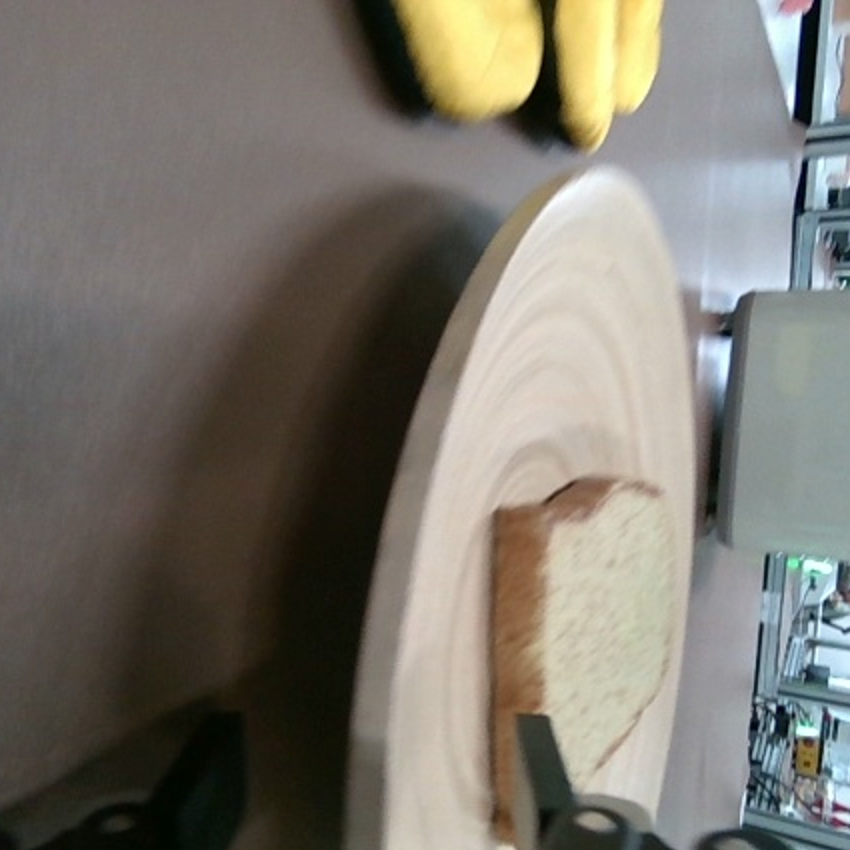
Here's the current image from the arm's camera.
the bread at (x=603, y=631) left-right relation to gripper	right
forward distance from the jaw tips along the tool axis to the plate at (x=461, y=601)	7 cm
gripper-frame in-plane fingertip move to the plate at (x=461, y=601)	2 cm right, then 2 cm up
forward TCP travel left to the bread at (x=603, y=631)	13 cm
